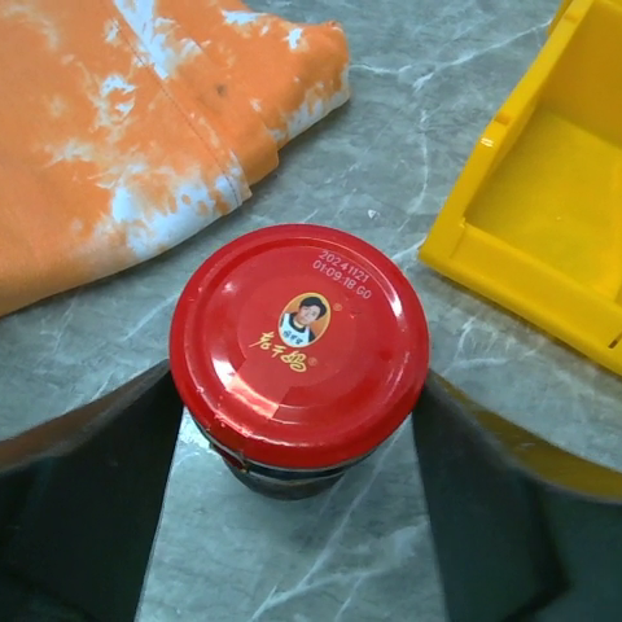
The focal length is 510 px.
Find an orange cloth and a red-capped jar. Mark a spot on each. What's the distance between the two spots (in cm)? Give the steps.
Orange cloth: at (82, 132), depth ≈ 27.8 cm
Red-capped jar: at (301, 337), depth ≈ 12.1 cm
Difference in the image plane ≈ 16.5 cm
Depth difference = 27.8 - 12.1 = 15.7 cm
Total distance = √(difference in the image plane² + depth difference²) = √(16.5² + 15.7²) = 22.8 cm
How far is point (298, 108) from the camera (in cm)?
28.9
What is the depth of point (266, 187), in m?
0.306
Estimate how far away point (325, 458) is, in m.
0.113
